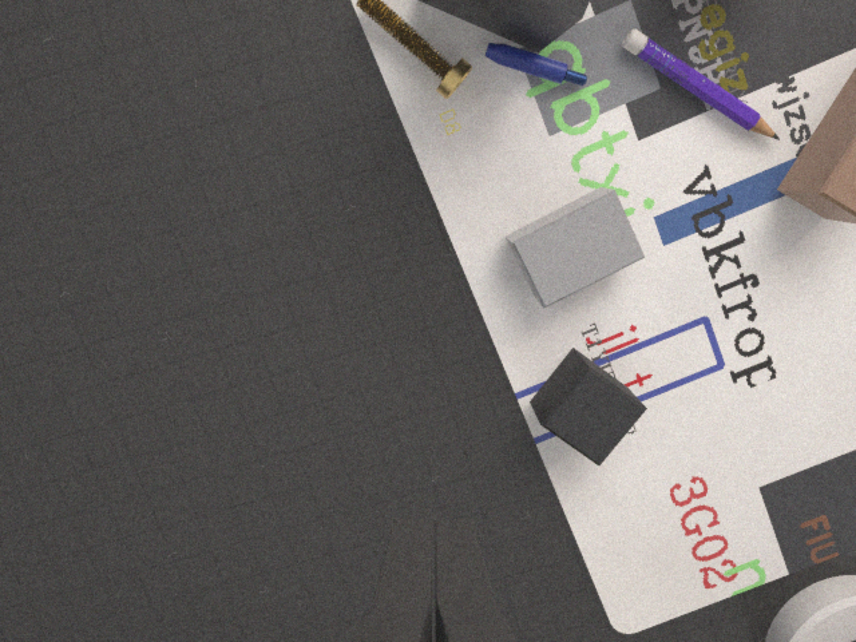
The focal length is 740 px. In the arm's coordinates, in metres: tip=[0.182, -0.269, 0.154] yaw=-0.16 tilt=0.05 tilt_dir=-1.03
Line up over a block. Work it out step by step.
Block: pixel (575, 246)
Spot straight below the gripper: (419, 316)
Error right in the picture ≈ 0.073 m
Error up in the picture ≈ 0.039 m
Picture right, in the arm's axes = (cos(yaw), sin(yaw)) = (cos(-0.16), sin(-0.16)) = (0.987, -0.159)
Picture up, in the arm's axes = (-sin(yaw), cos(yaw)) = (0.159, 0.987)
Move = error right * picture right + error up * picture up = 0.073 * (0.987, -0.159) + 0.039 * (0.159, 0.987) = (0.078, 0.027) m
Target = tip + move = (0.182, -0.269) + (0.078, 0.027) = (0.260, -0.242) m
Length of the move = sqrt(0.078^2 + 0.027^2) = 0.083 m
Lined up before the move (within 0.02 m)? 0.083 >= 0.02, so no
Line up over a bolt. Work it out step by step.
Bolt: pixel (417, 46)
Spot straight below the gripper: (419, 316)
Error right in the picture ≈ 0.000 m
Error up in the picture ≈ 0.129 m
Picture right, in the arm's axes = (cos(yaw), sin(yaw)) = (cos(-0.16), sin(-0.16)) = (0.987, -0.159)
Picture up, in the arm's axes = (-sin(yaw), cos(yaw)) = (0.159, 0.987)
Move = error right * picture right + error up * picture up = 0.000 * (0.987, -0.159) + 0.129 * (0.159, 0.987) = (0.021, 0.127) m
Target = tip + move = (0.182, -0.269) + (0.021, 0.127) = (0.203, -0.142) m
Length of the move = sqrt(0.021^2 + 0.127^2) = 0.129 m
Lined up before the move (within 0.02 m)? 0.129 >= 0.02, so no
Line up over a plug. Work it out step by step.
Plug: pixel (532, 64)
Spot straight below the gripper: (419, 316)
Error right in the picture ≈ 0.052 m
Error up in the picture ≈ 0.121 m
Picture right, in the arm's axes = (cos(yaw), sin(yaw)) = (cos(-0.16), sin(-0.16)) = (0.987, -0.159)
Picture up, in the arm's axes = (-sin(yaw), cos(yaw)) = (0.159, 0.987)
Move = error right * picture right + error up * picture up = 0.052 * (0.987, -0.159) + 0.121 * (0.159, 0.987) = (0.071, 0.111) m
Target = tip + move = (0.182, -0.269) + (0.071, 0.111) = (0.253, -0.158) m
Length of the move = sqrt(0.071^2 + 0.111^2) = 0.132 m
Lined up before the move (within 0.02 m)? 0.132 >= 0.02, so no
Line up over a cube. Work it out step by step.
Cube: pixel (586, 407)
Spot straight below the gripper: (419, 316)
Error right in the picture ≈ 0.079 m
Error up in the picture ≈ -0.036 m
Picture right, in the arm's axes = (cos(yaw), sin(yaw)) = (cos(-0.16), sin(-0.16)) = (0.987, -0.159)
Picture up, in the arm's axes = (-sin(yaw), cos(yaw)) = (0.159, 0.987)
Move = error right * picture right + error up * picture up = 0.079 * (0.987, -0.159) + (-0.036) * (0.159, 0.987) = (0.072, -0.048) m
Target = tip + move = (0.182, -0.269) + (0.072, -0.048) = (0.254, -0.317) m
Length of the move = sqrt(0.072^2 + (-0.048)^2) = 0.087 m
Lined up before the move (within 0.02 m)? 0.087 >= 0.02, so no
